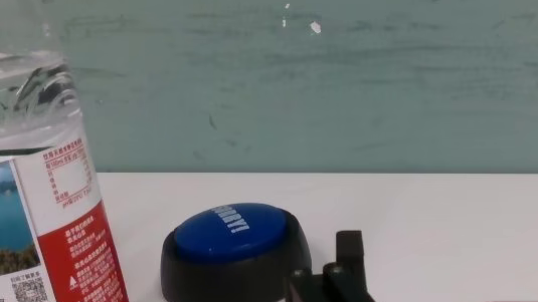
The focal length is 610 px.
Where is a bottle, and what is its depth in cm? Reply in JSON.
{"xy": [60, 248], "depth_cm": 22.9}
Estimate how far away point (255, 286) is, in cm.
32.3
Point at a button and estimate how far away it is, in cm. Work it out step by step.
Position in the image: (233, 244)
Edge pixels: (161, 268), (308, 249)
Span in the image = sqrt((308 - 161)^2 + (268 - 249)^2) = 148 px
Real span: about 8.3 cm
Distance = focal length * real span / span in the image = 610 * 8.3 / 148 = 34.2 cm
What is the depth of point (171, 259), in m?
0.334
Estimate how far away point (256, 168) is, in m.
0.540
